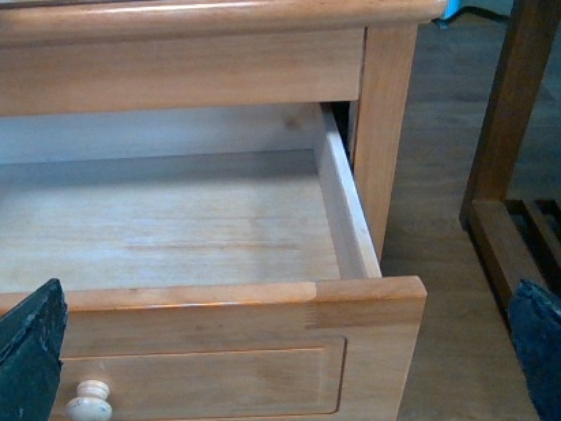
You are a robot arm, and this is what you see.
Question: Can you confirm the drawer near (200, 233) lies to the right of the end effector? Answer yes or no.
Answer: no

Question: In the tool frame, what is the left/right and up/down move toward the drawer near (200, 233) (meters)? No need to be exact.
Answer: 0.04 meters left and 0.21 meters down

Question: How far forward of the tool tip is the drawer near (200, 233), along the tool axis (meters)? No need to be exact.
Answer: around 0.30 meters

